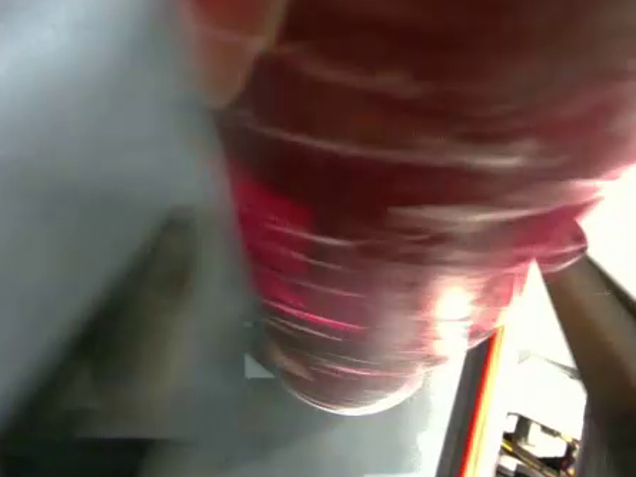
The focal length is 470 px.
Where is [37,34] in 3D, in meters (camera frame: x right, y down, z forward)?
(-0.148, -0.108, 0.248)

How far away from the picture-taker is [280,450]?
0.17 m

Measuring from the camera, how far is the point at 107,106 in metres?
0.23

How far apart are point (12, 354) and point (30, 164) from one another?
88 mm

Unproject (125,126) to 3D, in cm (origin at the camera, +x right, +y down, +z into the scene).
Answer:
(-9.4, -5.4, 22.8)

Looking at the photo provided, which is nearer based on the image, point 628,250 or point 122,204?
point 122,204

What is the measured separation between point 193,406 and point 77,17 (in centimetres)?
21.7

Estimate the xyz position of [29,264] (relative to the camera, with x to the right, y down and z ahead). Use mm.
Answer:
(-122, 11, 200)

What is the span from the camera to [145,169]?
0.22 meters

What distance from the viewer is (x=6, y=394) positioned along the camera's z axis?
0.18 meters

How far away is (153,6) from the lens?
262mm

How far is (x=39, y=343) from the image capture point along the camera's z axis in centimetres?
18.6

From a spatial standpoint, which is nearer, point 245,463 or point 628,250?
point 245,463

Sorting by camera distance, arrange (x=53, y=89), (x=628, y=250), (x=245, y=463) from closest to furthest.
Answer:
(x=245, y=463) < (x=53, y=89) < (x=628, y=250)

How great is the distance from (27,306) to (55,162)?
69 mm

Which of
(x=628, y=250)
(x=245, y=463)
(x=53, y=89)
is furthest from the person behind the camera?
(x=628, y=250)

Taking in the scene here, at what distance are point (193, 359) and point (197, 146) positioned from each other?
0.10 meters

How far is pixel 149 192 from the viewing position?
216 millimetres

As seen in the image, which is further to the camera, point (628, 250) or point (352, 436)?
point (628, 250)

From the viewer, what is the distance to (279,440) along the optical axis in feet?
0.58

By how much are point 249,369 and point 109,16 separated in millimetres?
207

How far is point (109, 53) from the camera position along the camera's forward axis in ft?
0.81

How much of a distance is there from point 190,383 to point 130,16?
201mm
